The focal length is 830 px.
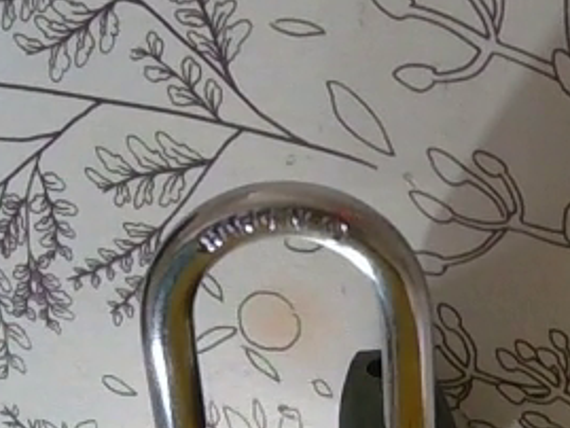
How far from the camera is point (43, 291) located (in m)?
0.127

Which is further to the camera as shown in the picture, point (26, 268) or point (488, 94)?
point (26, 268)

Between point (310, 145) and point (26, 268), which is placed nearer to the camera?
point (310, 145)

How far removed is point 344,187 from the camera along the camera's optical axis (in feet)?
0.343

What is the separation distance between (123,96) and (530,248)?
0.056 m

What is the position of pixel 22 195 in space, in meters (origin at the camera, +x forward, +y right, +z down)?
(0.123, -0.037, -0.002)

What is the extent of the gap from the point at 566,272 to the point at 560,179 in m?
0.012

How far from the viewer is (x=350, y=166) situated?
104 mm

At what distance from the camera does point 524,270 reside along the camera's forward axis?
99 millimetres

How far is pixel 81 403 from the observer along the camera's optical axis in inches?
5.11

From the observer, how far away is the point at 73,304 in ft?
0.411

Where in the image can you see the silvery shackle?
(282, 212)

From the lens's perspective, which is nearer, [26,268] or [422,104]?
[422,104]

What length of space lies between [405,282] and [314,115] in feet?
0.106

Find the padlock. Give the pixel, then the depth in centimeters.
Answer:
[397, 420], 8.3 centimeters

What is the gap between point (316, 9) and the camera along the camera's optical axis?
10.0 centimetres

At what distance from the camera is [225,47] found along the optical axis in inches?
4.17

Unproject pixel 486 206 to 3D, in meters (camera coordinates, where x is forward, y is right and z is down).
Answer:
(0.098, 0.024, -0.001)
